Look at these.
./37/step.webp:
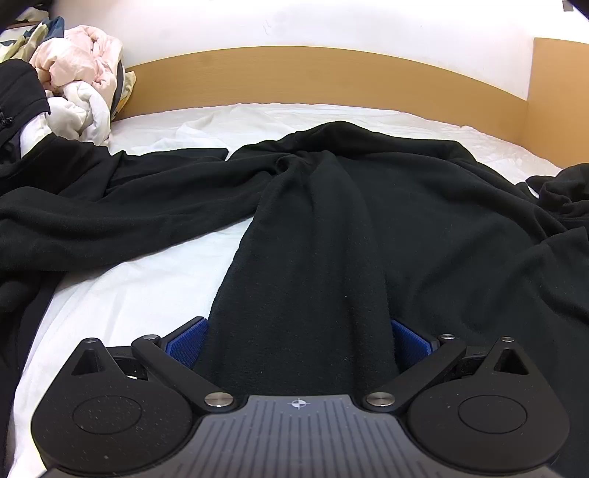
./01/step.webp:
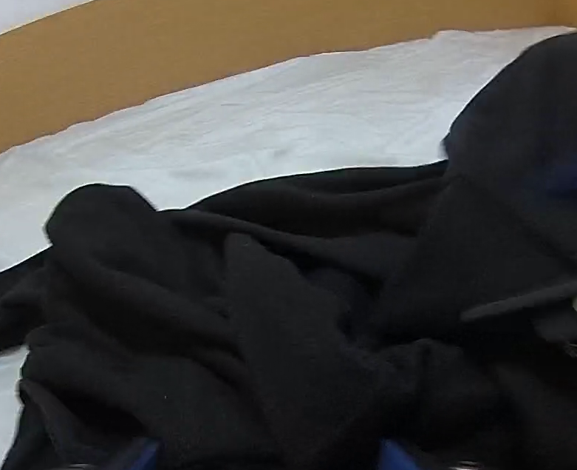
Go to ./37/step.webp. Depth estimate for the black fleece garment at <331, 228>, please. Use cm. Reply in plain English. 19.6 cm from the camera.
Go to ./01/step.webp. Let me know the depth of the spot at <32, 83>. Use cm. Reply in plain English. 90.4 cm.
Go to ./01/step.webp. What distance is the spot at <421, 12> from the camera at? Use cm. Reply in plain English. Looks like 100.9 cm.
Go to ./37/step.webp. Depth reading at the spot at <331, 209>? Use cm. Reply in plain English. About 21.6 cm.
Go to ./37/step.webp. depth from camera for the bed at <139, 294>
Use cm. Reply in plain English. Its depth is about 15.9 cm.
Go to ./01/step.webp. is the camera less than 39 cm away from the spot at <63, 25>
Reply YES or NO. NO
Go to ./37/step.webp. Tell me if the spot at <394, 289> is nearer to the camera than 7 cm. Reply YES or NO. NO
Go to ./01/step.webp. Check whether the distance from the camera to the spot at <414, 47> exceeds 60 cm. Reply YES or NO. YES
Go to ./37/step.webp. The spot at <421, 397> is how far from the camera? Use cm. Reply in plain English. Around 5.7 cm.
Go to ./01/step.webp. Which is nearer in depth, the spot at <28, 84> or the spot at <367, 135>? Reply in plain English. That's the spot at <367, 135>.
